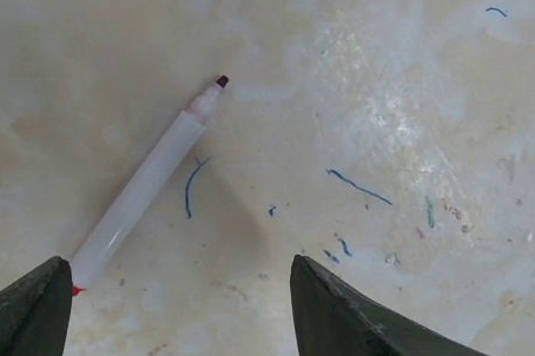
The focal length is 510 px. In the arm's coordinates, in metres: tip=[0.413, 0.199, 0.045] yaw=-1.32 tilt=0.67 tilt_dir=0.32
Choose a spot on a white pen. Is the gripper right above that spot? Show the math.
White pen: at (178, 139)
Spot straight below the gripper: (186, 244)
Offset right in the picture ~ -0.001 m
Offset up in the picture ~ 0.035 m
Picture right, in the arm's axes = (cos(yaw), sin(yaw)) = (cos(-1.32), sin(-1.32)) = (0.248, -0.969)
Picture up, in the arm's axes = (-sin(yaw), cos(yaw)) = (0.969, 0.248)
Move = offset right * picture right + offset up * picture up = -0.001 * (0.248, -0.969) + 0.035 * (0.969, 0.248) = (0.034, 0.010) m
Target = tip + move = (0.413, 0.199) + (0.034, 0.010) = (0.447, 0.209) m
Distance to move = sqrt(0.034**2 + 0.010**2) = 0.035 m
Lined up (within 0.02 m)? 0.035 >= 0.02, so no
